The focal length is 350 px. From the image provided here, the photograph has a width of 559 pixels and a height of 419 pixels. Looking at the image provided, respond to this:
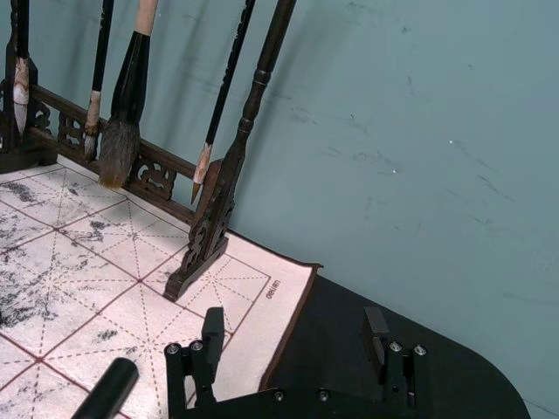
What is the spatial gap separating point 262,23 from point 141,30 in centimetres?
14.5

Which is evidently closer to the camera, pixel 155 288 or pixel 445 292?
pixel 155 288

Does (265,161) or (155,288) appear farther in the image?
(265,161)

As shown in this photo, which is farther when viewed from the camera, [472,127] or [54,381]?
[472,127]

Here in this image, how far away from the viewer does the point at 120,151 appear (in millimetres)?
304

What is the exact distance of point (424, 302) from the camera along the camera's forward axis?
417 mm

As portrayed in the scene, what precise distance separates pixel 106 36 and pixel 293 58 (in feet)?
0.595

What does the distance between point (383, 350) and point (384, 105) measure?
285 millimetres

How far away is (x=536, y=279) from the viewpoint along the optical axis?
375mm

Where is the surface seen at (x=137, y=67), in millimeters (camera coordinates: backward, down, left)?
(-278, -115, 114)

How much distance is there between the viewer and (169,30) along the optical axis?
393 mm

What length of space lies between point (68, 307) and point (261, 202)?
23.6 centimetres

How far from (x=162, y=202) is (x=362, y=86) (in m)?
0.236

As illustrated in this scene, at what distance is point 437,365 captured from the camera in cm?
35.9

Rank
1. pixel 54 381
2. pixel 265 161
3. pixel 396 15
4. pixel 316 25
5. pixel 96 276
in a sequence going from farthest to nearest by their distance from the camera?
pixel 265 161 → pixel 316 25 → pixel 396 15 → pixel 96 276 → pixel 54 381

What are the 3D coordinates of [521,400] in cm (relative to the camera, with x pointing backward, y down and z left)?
(-35.8, 20.0, -25.5)

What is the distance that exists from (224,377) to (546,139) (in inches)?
14.43

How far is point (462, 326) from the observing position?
1.357 ft

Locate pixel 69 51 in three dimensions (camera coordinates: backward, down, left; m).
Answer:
(-0.439, -0.205, 0.268)

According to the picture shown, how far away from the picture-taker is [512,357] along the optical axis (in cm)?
40.9

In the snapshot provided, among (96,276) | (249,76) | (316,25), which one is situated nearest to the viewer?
(96,276)

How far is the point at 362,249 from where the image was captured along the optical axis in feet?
1.365

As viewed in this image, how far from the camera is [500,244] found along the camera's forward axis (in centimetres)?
37.3
